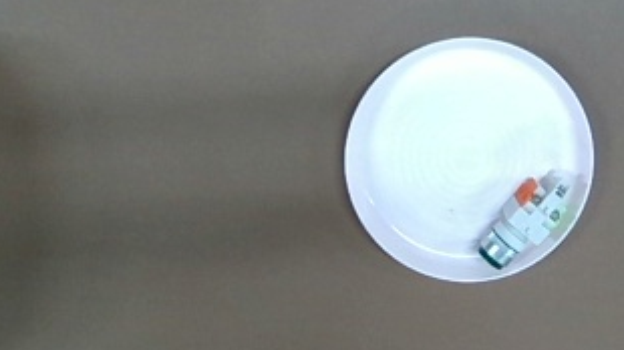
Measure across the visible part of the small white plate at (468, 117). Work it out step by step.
Actual size: about 18.4 cm
Edges: (345, 159), (592, 159)
Apparent size = 592 - 345 = 247 px
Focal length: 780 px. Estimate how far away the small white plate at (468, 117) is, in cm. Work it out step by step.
Distance from the camera = focal length * actual size / apparent size = 780 * 18.4 / 247 = 58.1 cm
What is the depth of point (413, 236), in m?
0.598
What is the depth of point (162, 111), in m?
0.590
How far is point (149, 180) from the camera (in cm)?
59.7
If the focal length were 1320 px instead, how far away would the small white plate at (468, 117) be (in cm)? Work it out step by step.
Distance from the camera = focal length * actual size / apparent size = 1320 * 18.4 / 247 = 98.3 cm
